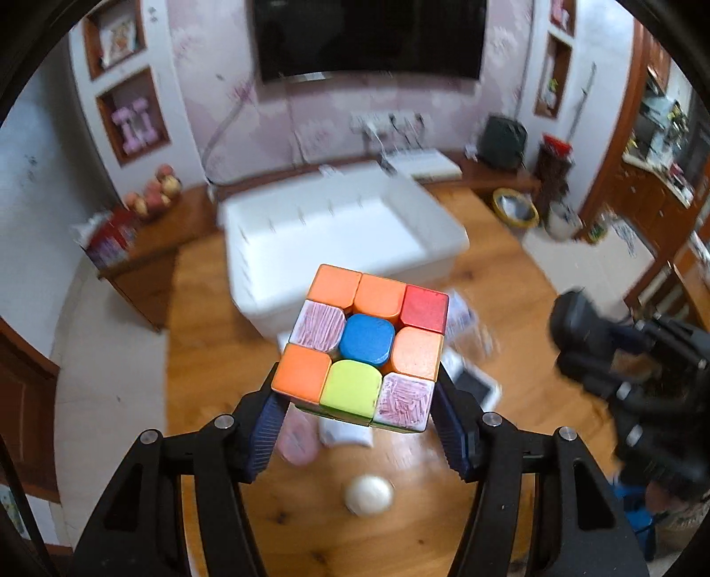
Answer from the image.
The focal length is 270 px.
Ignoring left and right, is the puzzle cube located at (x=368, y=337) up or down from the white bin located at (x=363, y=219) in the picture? down
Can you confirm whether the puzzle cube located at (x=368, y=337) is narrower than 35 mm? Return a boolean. true
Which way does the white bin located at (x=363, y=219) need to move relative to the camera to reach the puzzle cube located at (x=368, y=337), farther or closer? closer
